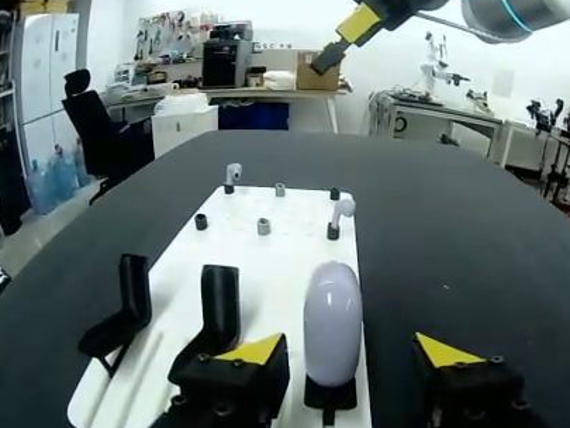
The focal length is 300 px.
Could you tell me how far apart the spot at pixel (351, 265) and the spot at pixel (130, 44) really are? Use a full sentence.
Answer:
The actual distance between the spot at pixel (351, 265) and the spot at pixel (130, 44) is close to 4041 mm.
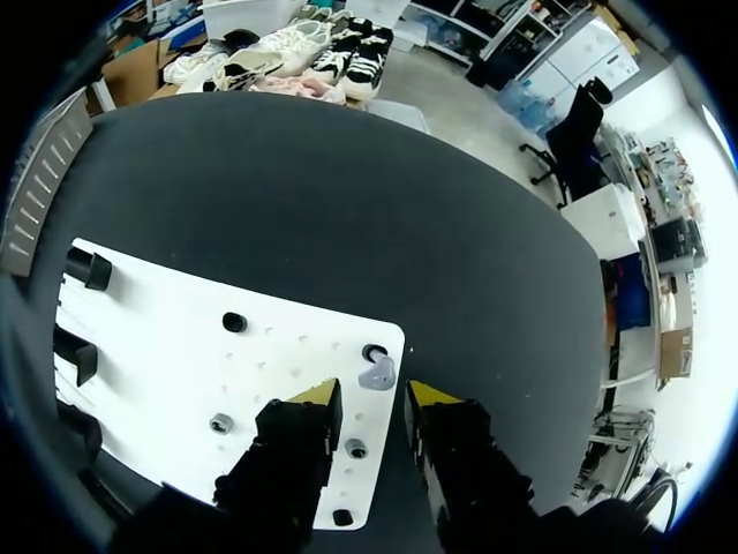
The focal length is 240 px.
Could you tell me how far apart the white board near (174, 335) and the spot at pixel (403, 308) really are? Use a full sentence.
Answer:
The actual distance between the white board near (174, 335) and the spot at pixel (403, 308) is close to 148 mm.
